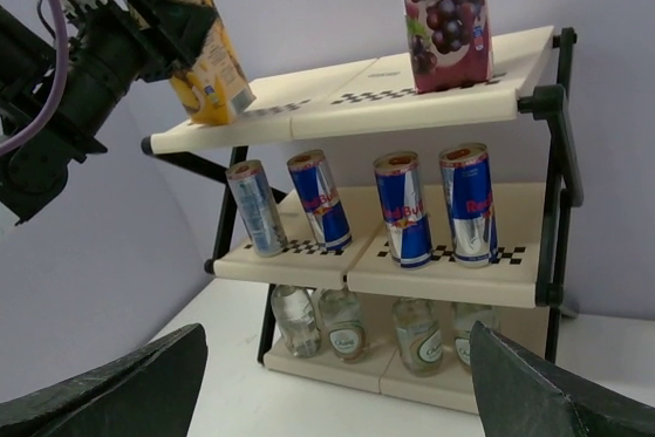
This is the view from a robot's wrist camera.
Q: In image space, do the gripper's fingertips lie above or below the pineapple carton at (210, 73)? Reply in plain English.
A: In the photo, the gripper's fingertips are below the pineapple carton at (210, 73).
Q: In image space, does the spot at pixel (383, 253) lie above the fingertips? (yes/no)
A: Yes.
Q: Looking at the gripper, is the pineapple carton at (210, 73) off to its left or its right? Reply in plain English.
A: Measured against the claw, the pineapple carton lies left.
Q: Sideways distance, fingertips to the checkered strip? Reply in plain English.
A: The horizontal offset in the image from the tool tip to the checkered strip is 0.099 m right.
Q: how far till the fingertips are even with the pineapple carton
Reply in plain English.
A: Measured along the approach axis, the fingertips are short of the pineapple carton by 0.404 m.
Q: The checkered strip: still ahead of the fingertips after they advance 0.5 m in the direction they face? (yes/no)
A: no
